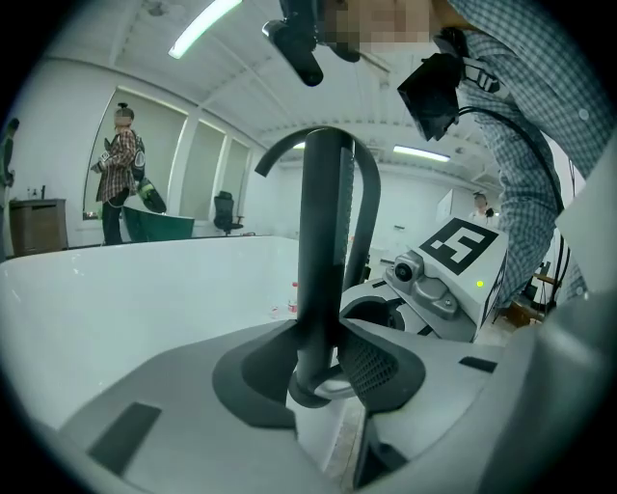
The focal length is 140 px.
Depth of the spot at pixel [258, 180] from the viewer?
A) 27 feet
B) 14 feet
B)
Using depth, how far is the spot at pixel [397, 160] from the spot at pixel [258, 180]?
A) 14 feet
B) 21 feet
C) 32 feet
A)
Depth of the spot at pixel [237, 196] from the viewer?
A) 6 feet
B) 3 feet
C) 24 feet
D) 12 feet
D)
What depth would a depth sensor at the camera report for the spot at pixel [397, 160]?
A) 6 feet
B) 12 feet
C) 3 feet
D) 2 feet
B)
between the spot at pixel [408, 173] and the spot at pixel [194, 135] which is further from camera
A) the spot at pixel [408, 173]
B) the spot at pixel [194, 135]
A)
Which object, the spot at pixel [224, 206] or the spot at pixel [272, 296], has more distance to the camera?
A) the spot at pixel [224, 206]
B) the spot at pixel [272, 296]
A)
Report the point-to-point distance between the spot at pixel [224, 206] and the spot at pixel [408, 173].
A) 8 feet
B) 4 feet
C) 35 feet
D) 16 feet
D)
Now find how far the spot at pixel [194, 135] is from the spot at pixel [237, 196].
A) 6 feet
B) 3 feet
A)
